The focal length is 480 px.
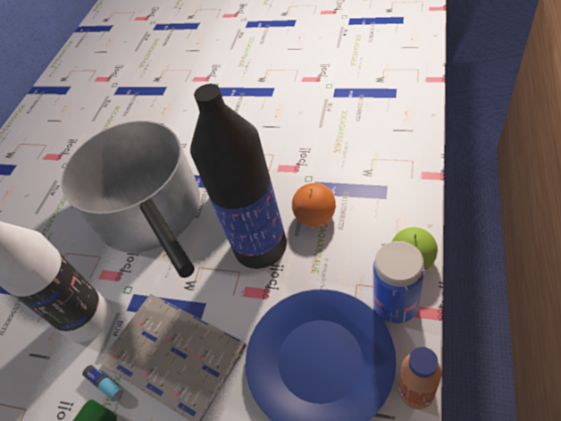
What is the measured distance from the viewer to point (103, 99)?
1.076 meters

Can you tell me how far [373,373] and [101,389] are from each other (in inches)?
14.45

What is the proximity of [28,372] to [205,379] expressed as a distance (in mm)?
277

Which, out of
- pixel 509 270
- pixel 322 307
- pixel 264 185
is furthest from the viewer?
pixel 509 270

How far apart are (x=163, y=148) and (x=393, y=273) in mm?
494

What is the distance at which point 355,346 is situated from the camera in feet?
2.109

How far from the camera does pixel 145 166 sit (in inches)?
35.85

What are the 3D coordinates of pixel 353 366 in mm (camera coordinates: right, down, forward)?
(95, 204, 628)

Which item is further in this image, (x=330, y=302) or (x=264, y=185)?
(x=330, y=302)

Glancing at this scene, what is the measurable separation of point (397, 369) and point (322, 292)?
0.143m

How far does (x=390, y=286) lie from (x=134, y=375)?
370mm

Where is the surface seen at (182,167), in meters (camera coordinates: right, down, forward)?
(-0.156, -0.069, 0.763)

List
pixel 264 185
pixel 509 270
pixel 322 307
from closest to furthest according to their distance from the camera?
pixel 264 185, pixel 322 307, pixel 509 270

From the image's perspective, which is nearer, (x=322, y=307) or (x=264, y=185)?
(x=264, y=185)

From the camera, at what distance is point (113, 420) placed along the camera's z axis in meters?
0.625

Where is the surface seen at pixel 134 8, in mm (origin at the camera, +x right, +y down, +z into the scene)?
(-400, -552, 1307)

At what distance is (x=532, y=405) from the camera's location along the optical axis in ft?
3.568

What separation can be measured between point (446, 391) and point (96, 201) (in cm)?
101.1

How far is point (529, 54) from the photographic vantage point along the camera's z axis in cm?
136.1

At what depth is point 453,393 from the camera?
1272 mm

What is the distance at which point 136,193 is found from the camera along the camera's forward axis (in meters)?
0.878

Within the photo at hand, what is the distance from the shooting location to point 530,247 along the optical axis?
3.955ft
